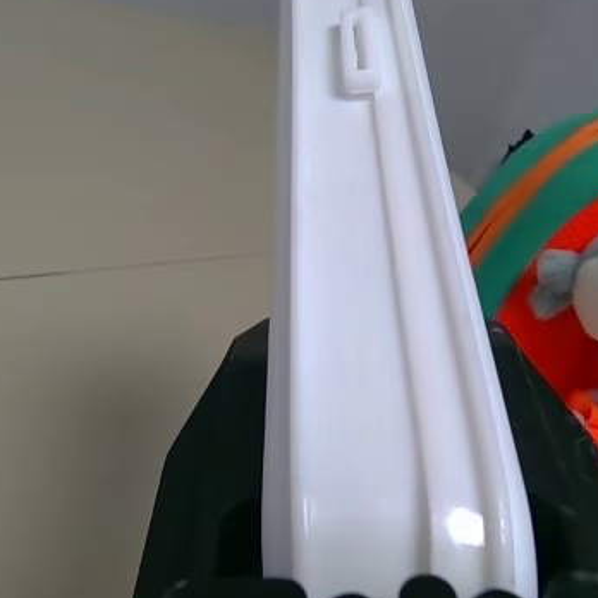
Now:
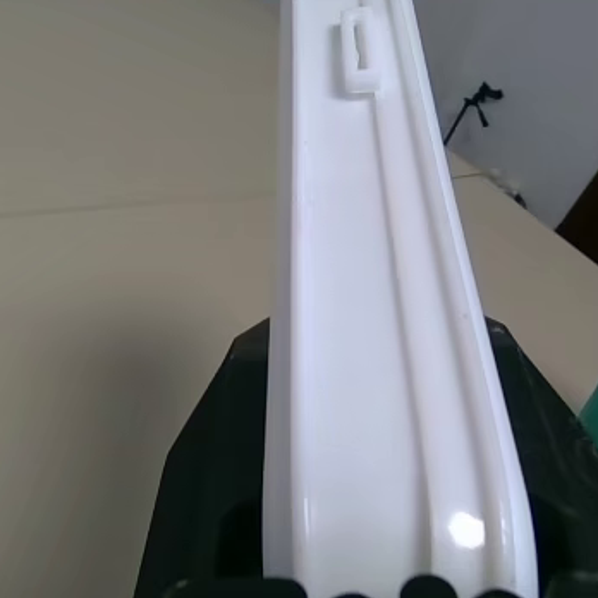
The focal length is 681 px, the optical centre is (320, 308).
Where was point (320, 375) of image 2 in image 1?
moved
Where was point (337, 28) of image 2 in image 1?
moved
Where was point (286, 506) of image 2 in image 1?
on the gripper
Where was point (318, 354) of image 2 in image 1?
moved
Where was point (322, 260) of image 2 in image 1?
moved
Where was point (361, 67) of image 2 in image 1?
moved
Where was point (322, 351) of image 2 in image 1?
moved
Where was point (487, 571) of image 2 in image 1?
on the gripper
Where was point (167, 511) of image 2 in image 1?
on the gripper
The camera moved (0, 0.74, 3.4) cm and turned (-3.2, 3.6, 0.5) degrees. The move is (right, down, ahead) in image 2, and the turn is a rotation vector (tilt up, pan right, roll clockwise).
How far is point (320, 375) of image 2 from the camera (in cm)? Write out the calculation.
Match in image 1: it moved, so can't triangulate
Depth by eye ≈ 7.9 cm
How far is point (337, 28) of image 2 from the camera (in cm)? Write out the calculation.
Match in image 1: it moved, so can't triangulate
Depth by eye ≈ 12.3 cm
